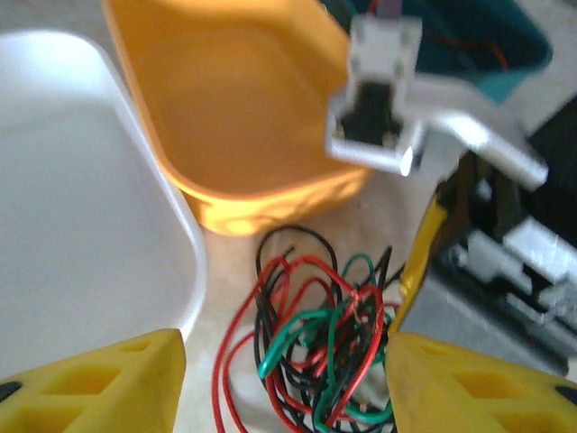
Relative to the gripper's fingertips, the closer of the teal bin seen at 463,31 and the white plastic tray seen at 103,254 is the white plastic tray.
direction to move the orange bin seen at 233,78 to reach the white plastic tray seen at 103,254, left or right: left
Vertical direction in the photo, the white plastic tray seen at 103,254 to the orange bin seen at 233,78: up.
